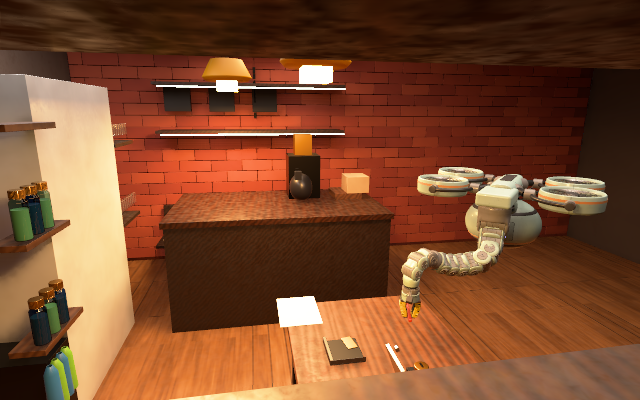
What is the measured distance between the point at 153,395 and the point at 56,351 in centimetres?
71.3

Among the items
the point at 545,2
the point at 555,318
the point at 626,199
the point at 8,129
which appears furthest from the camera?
the point at 626,199

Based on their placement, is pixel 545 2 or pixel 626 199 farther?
pixel 626 199

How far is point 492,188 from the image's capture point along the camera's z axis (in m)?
1.68

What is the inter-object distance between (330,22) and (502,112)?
5.38 metres

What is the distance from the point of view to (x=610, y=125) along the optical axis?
16.089 ft

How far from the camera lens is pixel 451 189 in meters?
1.71

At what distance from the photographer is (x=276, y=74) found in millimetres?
4377

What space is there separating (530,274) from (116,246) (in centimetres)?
422.1

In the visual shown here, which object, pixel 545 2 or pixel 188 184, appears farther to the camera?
pixel 188 184

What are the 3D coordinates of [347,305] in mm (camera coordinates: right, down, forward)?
(156, 597, 2132)

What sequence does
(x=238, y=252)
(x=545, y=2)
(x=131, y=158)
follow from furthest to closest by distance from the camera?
1. (x=131, y=158)
2. (x=238, y=252)
3. (x=545, y=2)

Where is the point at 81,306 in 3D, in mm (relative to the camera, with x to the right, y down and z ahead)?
(-1445, 645, 2284)

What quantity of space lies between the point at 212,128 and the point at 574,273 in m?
4.49

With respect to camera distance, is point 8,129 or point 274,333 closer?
point 8,129

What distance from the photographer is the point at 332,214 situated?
3.15 metres

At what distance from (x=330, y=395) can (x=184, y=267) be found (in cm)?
269.5

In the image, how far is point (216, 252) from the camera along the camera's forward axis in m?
3.02

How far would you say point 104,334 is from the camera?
261.1cm

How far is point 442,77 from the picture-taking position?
15.524 feet

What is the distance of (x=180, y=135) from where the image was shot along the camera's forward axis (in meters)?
4.02

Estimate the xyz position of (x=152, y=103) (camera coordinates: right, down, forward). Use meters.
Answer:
(-1.887, -1.087, 4.247)

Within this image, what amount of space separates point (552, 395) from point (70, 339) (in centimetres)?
241.7
